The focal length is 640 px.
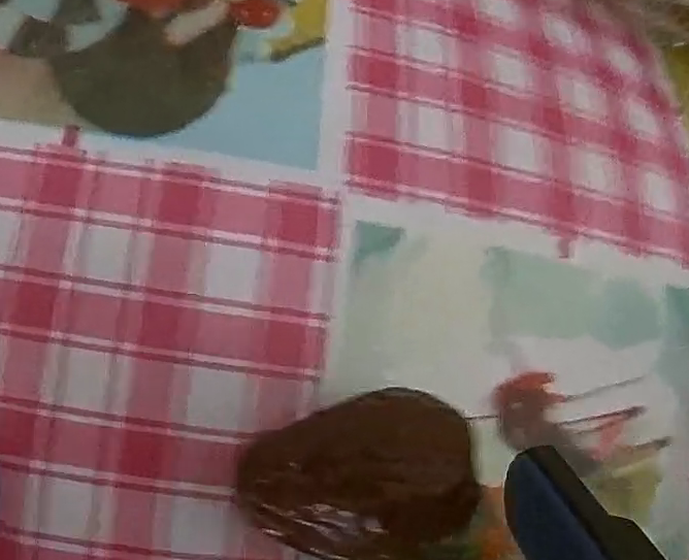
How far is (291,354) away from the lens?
0.434 feet

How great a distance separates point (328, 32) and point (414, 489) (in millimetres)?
114

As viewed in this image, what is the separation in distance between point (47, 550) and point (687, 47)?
0.27 meters

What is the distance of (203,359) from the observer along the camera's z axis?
12.6 centimetres

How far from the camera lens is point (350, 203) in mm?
145

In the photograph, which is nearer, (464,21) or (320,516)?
(320,516)

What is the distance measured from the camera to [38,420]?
11.2cm

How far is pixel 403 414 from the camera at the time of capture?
0.363ft

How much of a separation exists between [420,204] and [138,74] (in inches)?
2.88

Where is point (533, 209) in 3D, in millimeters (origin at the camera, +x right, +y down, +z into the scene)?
(50, -18, 161)

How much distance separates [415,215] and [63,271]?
0.08m

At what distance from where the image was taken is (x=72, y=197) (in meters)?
0.12

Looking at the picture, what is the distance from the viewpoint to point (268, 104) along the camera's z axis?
14.5cm

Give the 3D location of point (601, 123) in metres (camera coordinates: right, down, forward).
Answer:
(0.081, -0.047, 0.181)

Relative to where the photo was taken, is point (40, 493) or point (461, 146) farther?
point (461, 146)

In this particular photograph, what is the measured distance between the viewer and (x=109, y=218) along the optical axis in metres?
0.13

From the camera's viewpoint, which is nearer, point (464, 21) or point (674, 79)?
point (464, 21)
